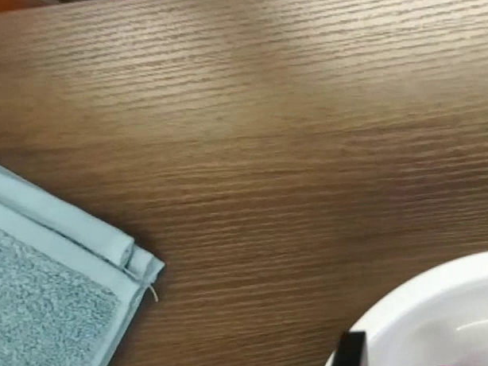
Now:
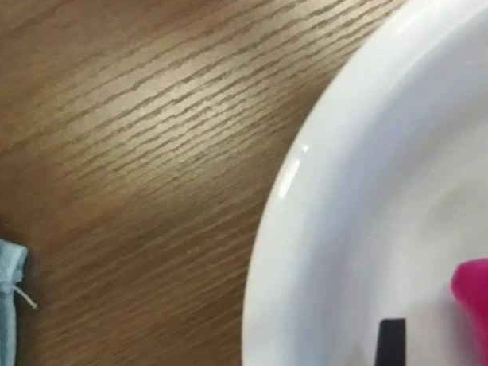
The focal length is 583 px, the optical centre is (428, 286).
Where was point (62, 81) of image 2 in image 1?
[229, 179]
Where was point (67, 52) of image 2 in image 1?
[239, 164]
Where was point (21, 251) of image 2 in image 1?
[161, 265]
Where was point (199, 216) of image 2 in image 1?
[281, 281]
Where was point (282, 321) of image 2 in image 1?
out of view
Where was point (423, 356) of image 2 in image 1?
out of view
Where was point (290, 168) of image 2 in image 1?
[371, 308]
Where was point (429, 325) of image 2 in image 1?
out of view
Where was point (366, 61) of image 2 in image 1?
[425, 275]
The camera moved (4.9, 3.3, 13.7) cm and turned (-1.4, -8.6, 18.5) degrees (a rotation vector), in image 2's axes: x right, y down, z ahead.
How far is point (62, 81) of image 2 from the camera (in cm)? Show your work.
In image 1: (229, 179)
Lens distortion: small
Without the rotation = (229, 179) rotated by (1.4, 8.6, -18.5) degrees = (296, 222)
Disparity in x = 296 − 62 = 234 px
Pixels from centre = 296 − 428 = -132 px
Depth = (focal length × move right − pixels from centre × move ahead) / disparity = (583 × 4.9 − (-132) × 13.7) / 234 = (2856.7 − (-1808.4)) / 234 = 4665.1 / 234 = 19.9 cm
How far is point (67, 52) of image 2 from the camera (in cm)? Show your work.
In image 1: (239, 164)
Lens distortion: small
Without the rotation = (239, 164) rotated by (1.4, 8.6, -18.5) degrees = (300, 205)
Disparity in x = 300 − 67 = 233 px
Pixels from centre = 300 − 428 = -128 px
Depth = (focal length × move right − pixels from centre × move ahead) / disparity = (583 × 4.9 − (-128) × 13.7) / 233 = (2856.7 − (-1753.6)) / 233 = 4610.3 / 233 = 19.8 cm
